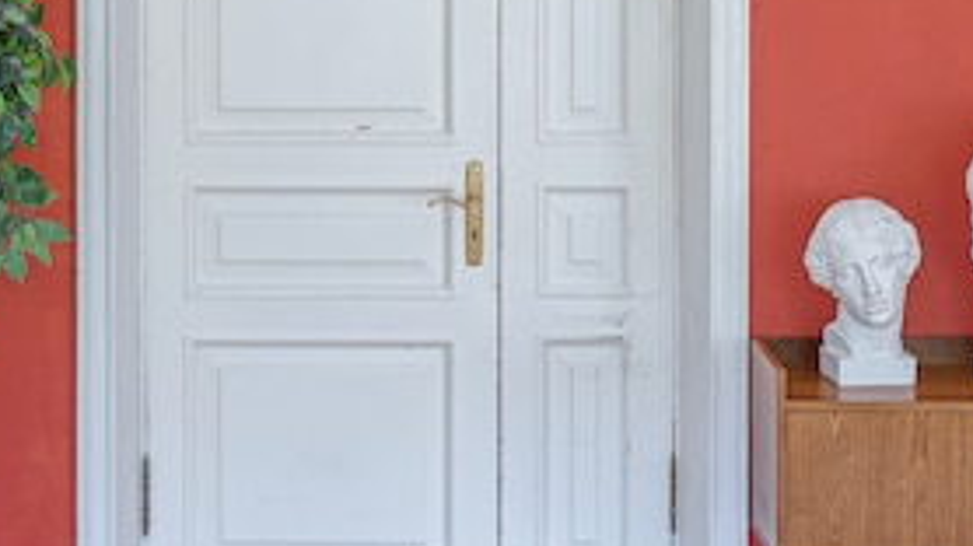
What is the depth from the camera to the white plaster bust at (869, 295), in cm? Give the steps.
Edge pixels: (864, 197), (857, 392)
Actual size parallel to the image plane ≈ 39.9 cm
Size in pixels = √((864 − 857)² + (392 − 197)²) = 195 px
Focal length ≈ 1920 px
Depth = focal length × actual size / size in pixels = 1920 × 39.9 / 195 = 392.9 cm
